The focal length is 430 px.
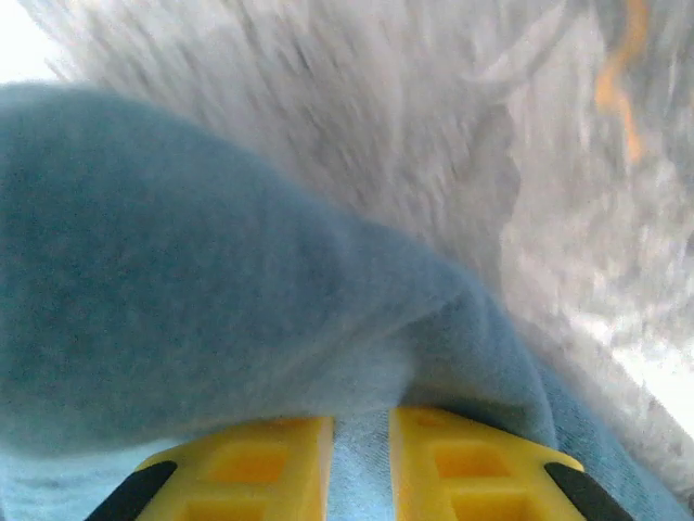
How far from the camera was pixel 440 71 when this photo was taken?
0.06 meters

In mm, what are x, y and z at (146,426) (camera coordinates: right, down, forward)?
(-37, 30, 76)

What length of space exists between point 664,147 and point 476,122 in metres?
0.03

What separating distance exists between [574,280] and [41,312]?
3.36 inches

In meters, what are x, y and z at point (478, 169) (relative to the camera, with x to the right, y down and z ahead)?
(0.019, -0.014, 0.064)

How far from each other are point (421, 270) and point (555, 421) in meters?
0.04

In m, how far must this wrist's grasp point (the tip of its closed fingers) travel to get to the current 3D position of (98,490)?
0.06

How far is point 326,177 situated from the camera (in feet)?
0.22

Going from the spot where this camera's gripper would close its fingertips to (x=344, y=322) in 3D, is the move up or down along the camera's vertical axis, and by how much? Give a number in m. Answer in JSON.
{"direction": "up", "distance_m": 0.025}

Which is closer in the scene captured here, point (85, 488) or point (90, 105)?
point (90, 105)

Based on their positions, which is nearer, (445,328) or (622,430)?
(445,328)

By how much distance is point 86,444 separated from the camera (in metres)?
0.08

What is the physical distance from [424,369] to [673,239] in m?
0.05

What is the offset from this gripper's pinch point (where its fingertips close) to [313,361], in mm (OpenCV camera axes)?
(-8, -18, -22)

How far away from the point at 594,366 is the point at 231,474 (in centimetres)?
7.1

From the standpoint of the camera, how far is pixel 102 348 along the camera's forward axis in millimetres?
66

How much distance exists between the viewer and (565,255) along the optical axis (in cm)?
7.1

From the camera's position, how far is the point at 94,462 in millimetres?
87

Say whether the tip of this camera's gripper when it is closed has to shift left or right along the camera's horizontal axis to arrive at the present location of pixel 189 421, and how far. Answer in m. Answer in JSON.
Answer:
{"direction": "left", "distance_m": 0.030}

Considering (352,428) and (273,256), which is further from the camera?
(352,428)

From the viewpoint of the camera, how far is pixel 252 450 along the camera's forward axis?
71mm

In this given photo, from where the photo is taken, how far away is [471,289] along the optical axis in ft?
0.23

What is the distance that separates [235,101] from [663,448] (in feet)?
0.39

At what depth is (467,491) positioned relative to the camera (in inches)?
2.26

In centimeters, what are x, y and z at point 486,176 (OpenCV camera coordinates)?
(2.0, -1.3, 6.4)
